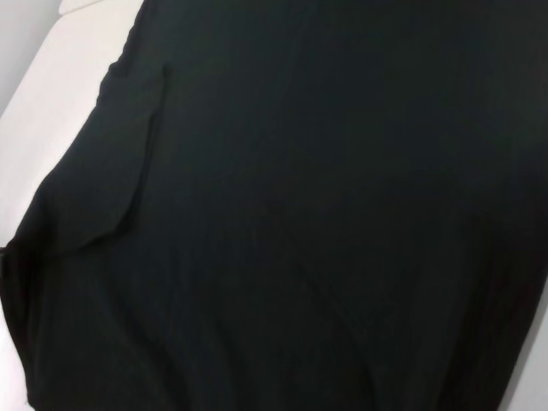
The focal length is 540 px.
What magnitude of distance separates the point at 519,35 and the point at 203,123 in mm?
228

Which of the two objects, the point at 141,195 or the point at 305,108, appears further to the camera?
the point at 141,195

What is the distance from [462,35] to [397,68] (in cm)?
3.8

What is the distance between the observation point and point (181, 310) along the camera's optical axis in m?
0.333

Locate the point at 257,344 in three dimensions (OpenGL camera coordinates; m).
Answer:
(-0.009, -0.074, -0.286)

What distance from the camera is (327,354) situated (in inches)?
10.15

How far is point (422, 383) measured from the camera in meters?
0.223

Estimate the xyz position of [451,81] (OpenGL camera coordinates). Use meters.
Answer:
(0.091, 0.064, -0.280)

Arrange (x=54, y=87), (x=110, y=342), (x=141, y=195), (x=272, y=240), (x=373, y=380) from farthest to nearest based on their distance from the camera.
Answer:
(x=54, y=87) → (x=141, y=195) → (x=110, y=342) → (x=272, y=240) → (x=373, y=380)

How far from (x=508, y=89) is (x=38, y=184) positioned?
1.555 feet

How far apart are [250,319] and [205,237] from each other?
0.075 meters

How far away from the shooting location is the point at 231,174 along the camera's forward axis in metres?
0.363

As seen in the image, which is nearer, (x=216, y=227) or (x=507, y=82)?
(x=507, y=82)

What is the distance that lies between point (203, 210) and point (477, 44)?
194 millimetres

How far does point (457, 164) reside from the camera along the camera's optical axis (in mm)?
257

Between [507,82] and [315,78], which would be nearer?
[507,82]

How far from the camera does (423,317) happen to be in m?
0.234

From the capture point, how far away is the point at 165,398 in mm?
313

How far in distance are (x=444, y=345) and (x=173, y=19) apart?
0.418 m

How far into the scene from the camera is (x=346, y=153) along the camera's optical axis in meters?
0.305

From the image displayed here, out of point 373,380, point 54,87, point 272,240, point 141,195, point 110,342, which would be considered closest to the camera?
point 373,380

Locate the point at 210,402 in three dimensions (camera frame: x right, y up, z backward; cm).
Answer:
(-3.4, -10.5, -28.9)

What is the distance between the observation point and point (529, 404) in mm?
202
